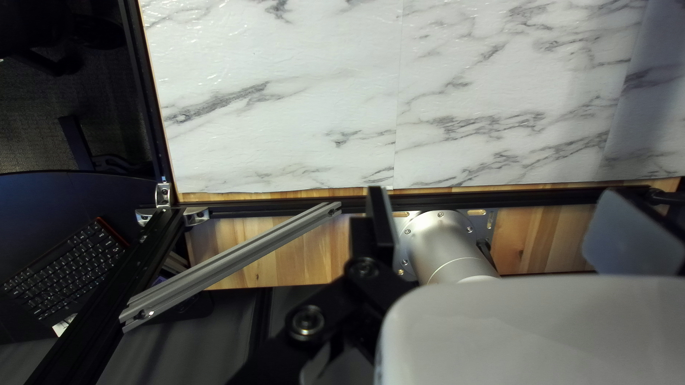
Prompt: If you measured straight from the spot at pixel [188, 367] to the slanted silver metal bar at [236, 260] with a ruler, what would you get? Answer in inches. Number only.
Response: 24.4

Prompt: Compute the depth of the black keyboard at [64, 267] in camera coordinates. Answer in inches. Number only.
Response: 30.1

Prompt: Report the depth difference of the spot at pixel [188, 367] with respect to the spot at pixel [67, 362]. Answer in inches. Number only.
Response: 23.7

Prompt: If you stretched a string from the spot at pixel [307, 41] straight to the spot at pixel [253, 177], how long would it be? Answer in inches. Number only.
Response: 7.7

Prompt: How far do you reckon the black keyboard at [64, 267] is from the spot at pixel [651, 27]? Answer in inches. Number only.
Response: 41.7

